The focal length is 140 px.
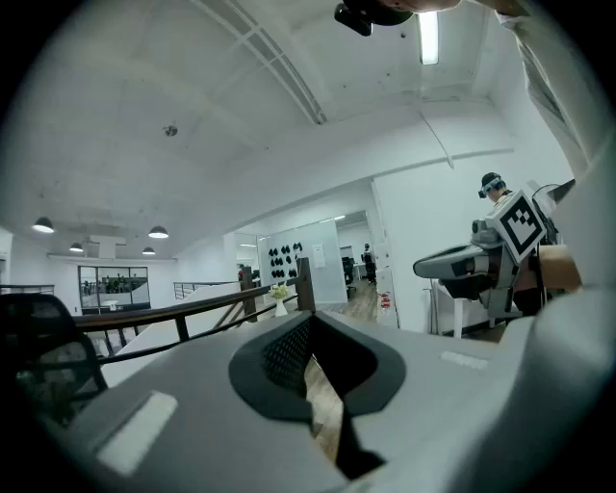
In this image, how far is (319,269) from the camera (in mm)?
3999

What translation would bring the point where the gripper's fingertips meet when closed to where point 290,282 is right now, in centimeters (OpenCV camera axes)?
(-24.5, 42.4, 161.7)

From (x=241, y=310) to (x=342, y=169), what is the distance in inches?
116.46

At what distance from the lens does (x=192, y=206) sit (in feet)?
11.787

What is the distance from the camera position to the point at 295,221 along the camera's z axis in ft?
14.174

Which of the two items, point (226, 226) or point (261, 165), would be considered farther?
point (226, 226)

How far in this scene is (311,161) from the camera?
6.667 ft

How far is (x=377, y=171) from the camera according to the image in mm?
1592

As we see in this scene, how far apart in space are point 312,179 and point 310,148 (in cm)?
57.3

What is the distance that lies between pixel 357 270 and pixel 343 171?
3.918 metres

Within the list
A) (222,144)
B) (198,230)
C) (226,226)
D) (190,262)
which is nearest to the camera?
(222,144)

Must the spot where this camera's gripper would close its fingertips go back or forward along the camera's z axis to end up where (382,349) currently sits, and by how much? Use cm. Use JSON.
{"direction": "back", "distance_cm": 5.5}

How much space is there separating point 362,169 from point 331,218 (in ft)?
7.280

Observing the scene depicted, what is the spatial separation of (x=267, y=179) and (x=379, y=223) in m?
2.739

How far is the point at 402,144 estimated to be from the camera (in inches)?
56.84

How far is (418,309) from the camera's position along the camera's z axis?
1376 millimetres

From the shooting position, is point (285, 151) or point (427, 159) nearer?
point (427, 159)

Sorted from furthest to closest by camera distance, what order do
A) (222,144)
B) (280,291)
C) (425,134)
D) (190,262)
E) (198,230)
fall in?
(190,262) → (198,230) → (222,144) → (425,134) → (280,291)

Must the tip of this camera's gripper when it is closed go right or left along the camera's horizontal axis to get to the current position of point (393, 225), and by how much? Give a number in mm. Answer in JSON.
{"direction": "right", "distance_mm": 975}

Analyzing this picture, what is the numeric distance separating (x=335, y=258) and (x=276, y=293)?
9.513 ft

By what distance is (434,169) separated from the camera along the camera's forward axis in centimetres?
131.7

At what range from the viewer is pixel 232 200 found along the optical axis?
9.314 ft

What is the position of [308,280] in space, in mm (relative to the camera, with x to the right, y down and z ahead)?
(-16, 556, 2127)

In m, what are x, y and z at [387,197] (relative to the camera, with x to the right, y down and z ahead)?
(0.945, -0.557, 1.592)

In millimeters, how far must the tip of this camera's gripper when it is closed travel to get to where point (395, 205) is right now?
1831

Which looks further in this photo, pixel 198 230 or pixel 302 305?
pixel 198 230

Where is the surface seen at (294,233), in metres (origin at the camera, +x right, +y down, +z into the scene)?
(-0.477, -0.314, 4.425)
